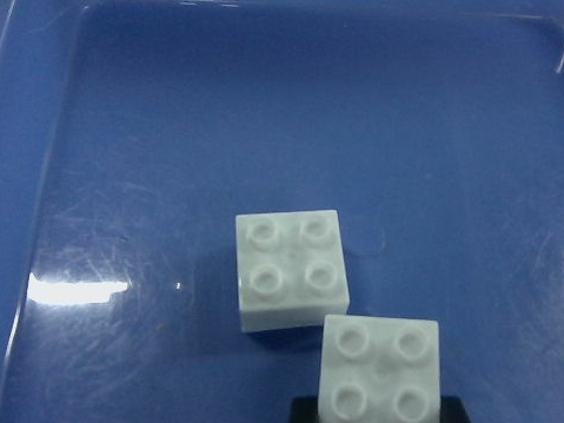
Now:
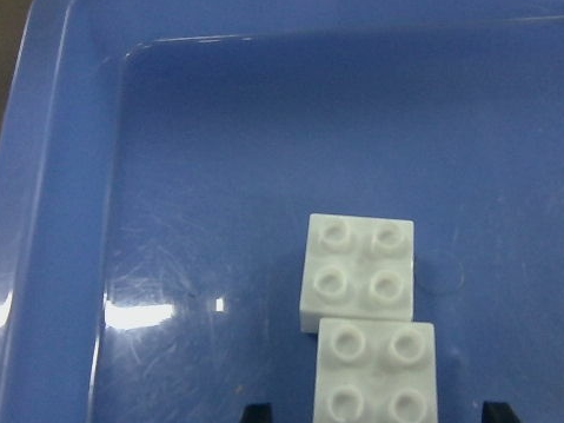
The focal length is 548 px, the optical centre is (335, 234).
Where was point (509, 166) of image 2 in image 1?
[440, 147]
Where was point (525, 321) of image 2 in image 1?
[437, 287]
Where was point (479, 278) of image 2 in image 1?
[400, 246]
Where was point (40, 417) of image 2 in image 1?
out of view
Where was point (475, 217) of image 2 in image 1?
[403, 190]
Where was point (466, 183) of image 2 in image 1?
[399, 159]
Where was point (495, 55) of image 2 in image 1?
[440, 45]
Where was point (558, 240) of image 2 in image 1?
[477, 218]
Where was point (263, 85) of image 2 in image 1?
[216, 51]
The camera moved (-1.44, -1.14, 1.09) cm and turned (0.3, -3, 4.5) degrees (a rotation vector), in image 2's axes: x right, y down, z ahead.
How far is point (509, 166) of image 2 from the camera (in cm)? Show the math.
Same point in image 1: (440, 147)
Lens distortion: small
Without the rotation = (440, 147) rotated by (-0.3, 3, -4.5) degrees = (463, 140)
Disparity in x = 463 - 509 = -46 px
Pixels from centre = 463 - 335 = 128 px
Depth = (focal length × move right - pixels from centre × move ahead) / disparity = (548 × (-1.44) - 128 × 1.09) / (-46) = (-789.12 - 139.52) / (-46) = -928.64 / (-46) = 20.2 cm
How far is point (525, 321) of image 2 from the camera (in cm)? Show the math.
Same point in image 1: (437, 287)
Lens distortion: small
Without the rotation = (437, 287) rotated by (-0.3, 3, -4.5) degrees = (471, 281)
Disparity in x = 471 - 525 = -54 px
Pixels from centre = 471 - 335 = 136 px
Depth = (focal length × move right - pixels from centre × move ahead) / disparity = (548 × (-1.44) - 136 × 1.09) / (-54) = (-789.12 - 148.24) / (-54) = -937.36 / (-54) = 17.4 cm
